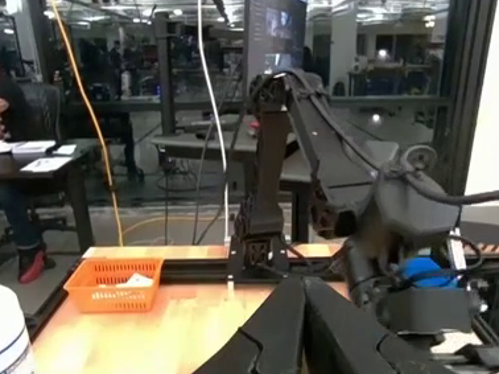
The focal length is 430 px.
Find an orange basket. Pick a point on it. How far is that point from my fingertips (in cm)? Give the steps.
Where the fingertips would meet: pixel (303, 297), depth ≈ 11.0 cm
Orange basket: pixel (97, 296), depth ≈ 73.3 cm
Ahead = object depth − fingertip depth = 73.3 − 11.0 = 62.3 cm
Right of the fingertips ≈ -29.7 cm
Down from the fingertips ≈ 10.8 cm
Total distance = √(ahead² + right² + down²) = √(62.3² + (-29.7)² + 10.8²) = 69.9 cm
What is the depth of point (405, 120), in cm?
347.2
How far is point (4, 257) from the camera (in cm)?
270.7
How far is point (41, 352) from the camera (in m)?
0.637
